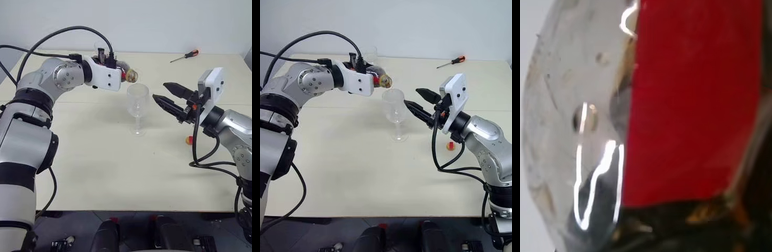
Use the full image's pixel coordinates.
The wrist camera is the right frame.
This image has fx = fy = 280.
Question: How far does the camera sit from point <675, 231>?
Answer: 6.4 centimetres.

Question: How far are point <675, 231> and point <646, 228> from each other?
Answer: 0.7 centimetres.

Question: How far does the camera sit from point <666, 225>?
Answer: 6.6 centimetres.

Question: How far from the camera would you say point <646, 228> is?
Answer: 6.7 centimetres.

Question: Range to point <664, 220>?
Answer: 6.7 centimetres.

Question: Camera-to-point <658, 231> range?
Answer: 6.5 centimetres.

